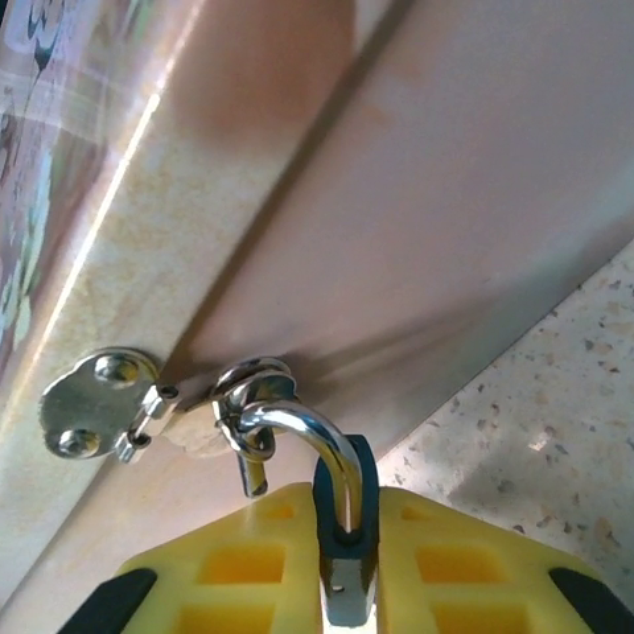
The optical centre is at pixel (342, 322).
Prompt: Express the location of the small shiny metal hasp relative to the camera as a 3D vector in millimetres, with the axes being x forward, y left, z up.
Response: (66, 32, -10)

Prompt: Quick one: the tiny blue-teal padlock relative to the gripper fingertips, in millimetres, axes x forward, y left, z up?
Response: (-16, -1, 8)

